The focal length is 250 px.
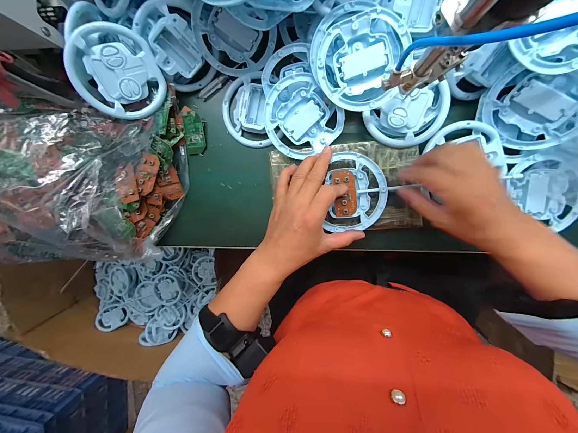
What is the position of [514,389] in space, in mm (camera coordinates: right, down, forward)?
(161, 124, 176)

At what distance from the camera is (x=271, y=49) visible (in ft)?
1.12

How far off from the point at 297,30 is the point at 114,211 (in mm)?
357

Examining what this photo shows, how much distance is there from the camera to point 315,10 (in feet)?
0.97

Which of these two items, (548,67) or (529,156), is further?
(529,156)

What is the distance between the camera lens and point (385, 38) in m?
0.28

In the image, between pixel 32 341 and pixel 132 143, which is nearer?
pixel 132 143

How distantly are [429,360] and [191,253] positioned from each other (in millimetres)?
817

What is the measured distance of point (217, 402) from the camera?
10.84 inches

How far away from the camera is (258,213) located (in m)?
0.39

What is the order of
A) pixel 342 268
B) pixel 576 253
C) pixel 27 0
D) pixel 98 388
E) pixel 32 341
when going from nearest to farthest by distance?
1. pixel 576 253
2. pixel 27 0
3. pixel 342 268
4. pixel 32 341
5. pixel 98 388

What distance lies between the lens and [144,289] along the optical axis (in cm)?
84.6

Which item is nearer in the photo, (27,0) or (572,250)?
(572,250)

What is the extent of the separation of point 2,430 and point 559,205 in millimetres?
1647

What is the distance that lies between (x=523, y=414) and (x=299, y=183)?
0.26m

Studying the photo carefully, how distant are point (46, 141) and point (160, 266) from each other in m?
0.64

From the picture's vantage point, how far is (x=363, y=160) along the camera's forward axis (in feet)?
1.05

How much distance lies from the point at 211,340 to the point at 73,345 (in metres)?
0.80

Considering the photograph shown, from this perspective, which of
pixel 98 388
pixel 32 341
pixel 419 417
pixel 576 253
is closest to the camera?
pixel 419 417

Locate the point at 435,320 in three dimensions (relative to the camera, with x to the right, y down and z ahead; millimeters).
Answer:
(157, 112, 264)

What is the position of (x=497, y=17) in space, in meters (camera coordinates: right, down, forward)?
(0.113, -0.108, 0.133)

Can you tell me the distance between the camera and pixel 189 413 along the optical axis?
26.1 centimetres

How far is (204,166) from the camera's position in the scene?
0.39 m
